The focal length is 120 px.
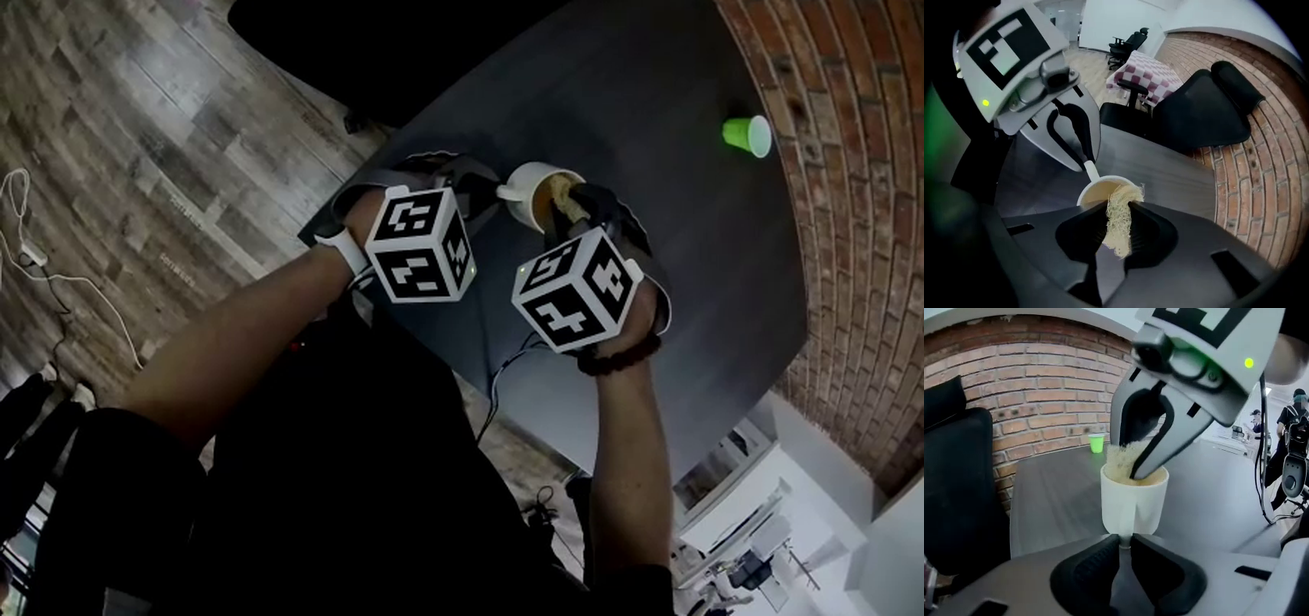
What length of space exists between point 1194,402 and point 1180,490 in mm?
226

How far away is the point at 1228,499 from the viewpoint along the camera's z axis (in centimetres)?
20.8

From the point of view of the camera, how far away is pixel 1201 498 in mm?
221

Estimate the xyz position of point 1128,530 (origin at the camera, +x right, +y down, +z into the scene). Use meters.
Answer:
(0.011, 0.065, 0.099)

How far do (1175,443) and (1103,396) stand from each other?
72.9 centimetres

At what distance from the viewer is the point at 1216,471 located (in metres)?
0.364

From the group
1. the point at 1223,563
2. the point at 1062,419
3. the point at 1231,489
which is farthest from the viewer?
the point at 1062,419

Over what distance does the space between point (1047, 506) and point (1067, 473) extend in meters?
0.155

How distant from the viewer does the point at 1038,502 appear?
0.709ft

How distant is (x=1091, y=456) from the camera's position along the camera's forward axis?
0.520 metres

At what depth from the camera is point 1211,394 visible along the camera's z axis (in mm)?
75

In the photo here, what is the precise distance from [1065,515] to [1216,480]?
42.9 cm

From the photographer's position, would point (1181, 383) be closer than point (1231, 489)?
Yes

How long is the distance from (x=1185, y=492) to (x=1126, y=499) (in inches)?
8.03

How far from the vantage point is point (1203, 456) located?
0.550m

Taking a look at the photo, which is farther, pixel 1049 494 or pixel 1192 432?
pixel 1049 494

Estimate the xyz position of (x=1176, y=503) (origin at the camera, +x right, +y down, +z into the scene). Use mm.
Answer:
(123, 83, 213)

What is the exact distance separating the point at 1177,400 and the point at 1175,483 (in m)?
0.246

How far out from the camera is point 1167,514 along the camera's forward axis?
183mm

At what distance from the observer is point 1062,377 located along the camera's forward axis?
52.5 cm

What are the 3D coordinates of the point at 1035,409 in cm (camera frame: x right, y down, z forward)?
(-38.6, -26.1, 49.7)

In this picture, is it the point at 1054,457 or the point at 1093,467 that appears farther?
the point at 1054,457

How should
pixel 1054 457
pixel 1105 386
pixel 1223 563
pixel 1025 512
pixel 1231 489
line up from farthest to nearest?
1. pixel 1105 386
2. pixel 1054 457
3. pixel 1231 489
4. pixel 1025 512
5. pixel 1223 563
